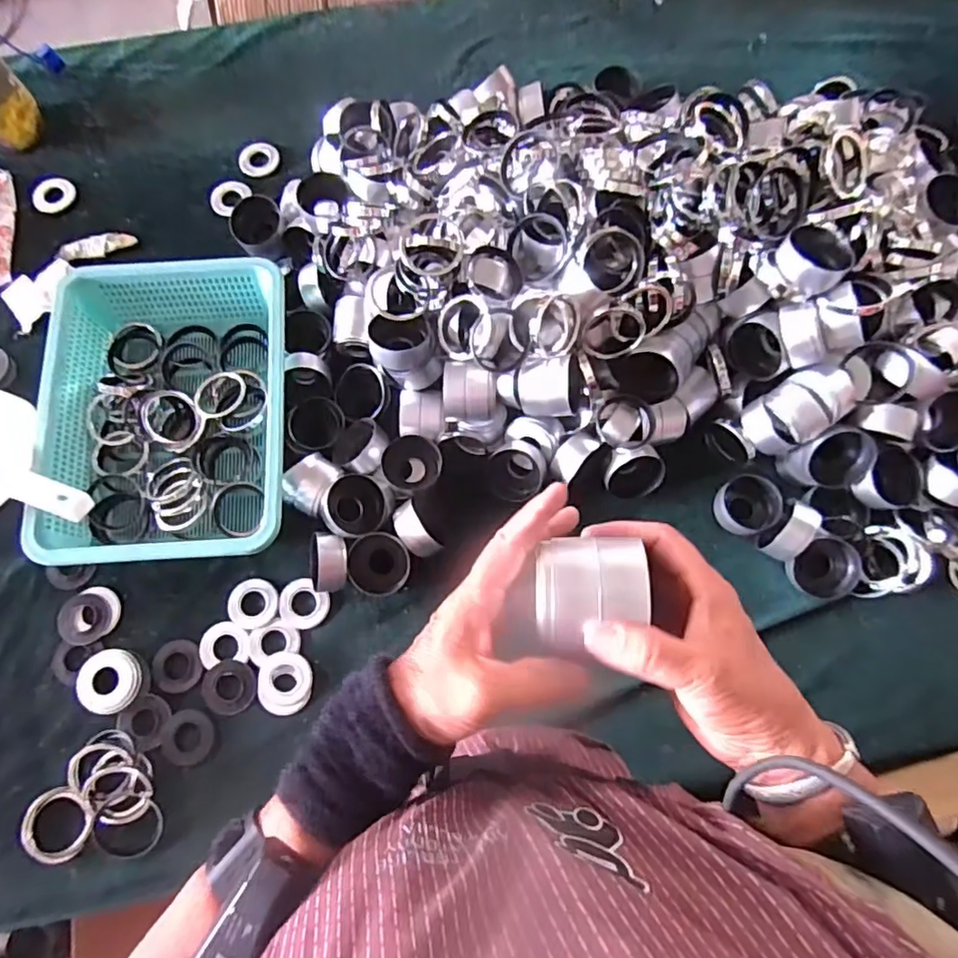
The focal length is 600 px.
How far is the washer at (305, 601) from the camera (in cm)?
70.9
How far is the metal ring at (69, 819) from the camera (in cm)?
63.0
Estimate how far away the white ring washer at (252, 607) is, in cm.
70.8
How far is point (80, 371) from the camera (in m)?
0.678
